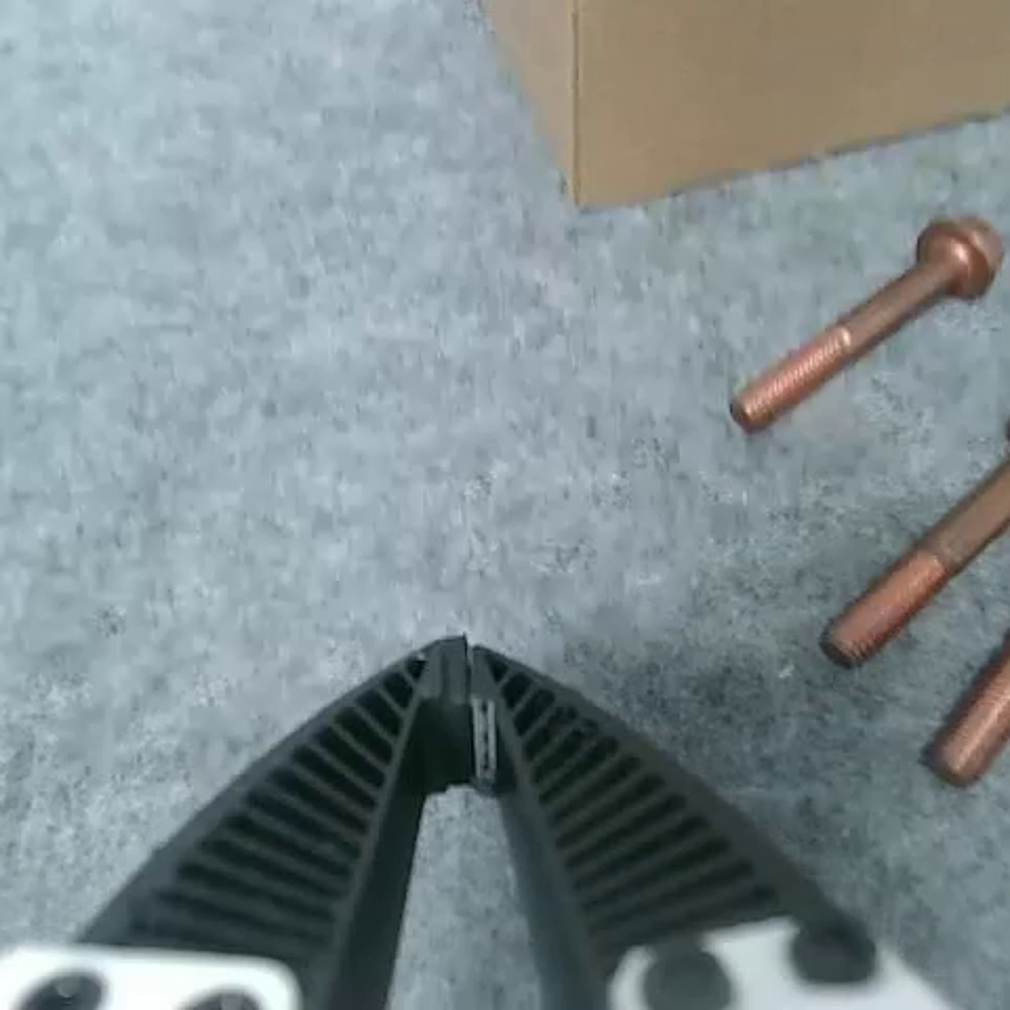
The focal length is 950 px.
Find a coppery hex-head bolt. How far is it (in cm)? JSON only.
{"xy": [958, 264], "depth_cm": 21.8}
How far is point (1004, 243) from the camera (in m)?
0.236
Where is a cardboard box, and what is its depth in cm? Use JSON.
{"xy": [659, 95], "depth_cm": 22.3}
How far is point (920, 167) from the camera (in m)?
0.251
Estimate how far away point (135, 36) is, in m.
0.295
